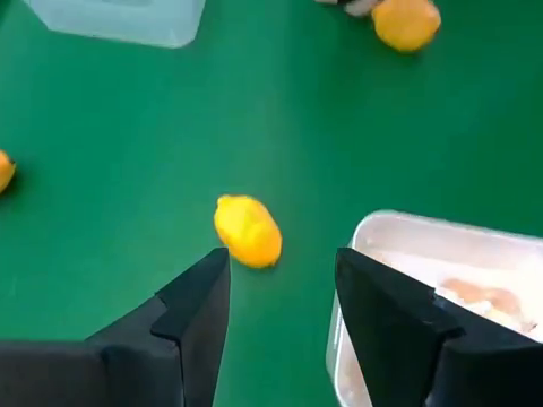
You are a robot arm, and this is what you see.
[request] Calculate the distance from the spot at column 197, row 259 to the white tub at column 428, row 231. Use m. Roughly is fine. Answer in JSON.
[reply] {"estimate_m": 0.19}
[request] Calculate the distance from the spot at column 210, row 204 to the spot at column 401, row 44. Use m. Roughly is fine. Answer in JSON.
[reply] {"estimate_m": 0.26}
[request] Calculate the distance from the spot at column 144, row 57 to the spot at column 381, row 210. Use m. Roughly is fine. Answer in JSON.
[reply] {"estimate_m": 0.30}
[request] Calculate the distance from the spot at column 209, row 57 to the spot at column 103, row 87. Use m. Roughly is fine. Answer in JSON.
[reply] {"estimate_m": 0.12}
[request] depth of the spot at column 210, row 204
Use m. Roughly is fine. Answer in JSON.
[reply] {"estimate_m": 0.35}
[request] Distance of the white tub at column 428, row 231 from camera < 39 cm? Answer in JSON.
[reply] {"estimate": true}
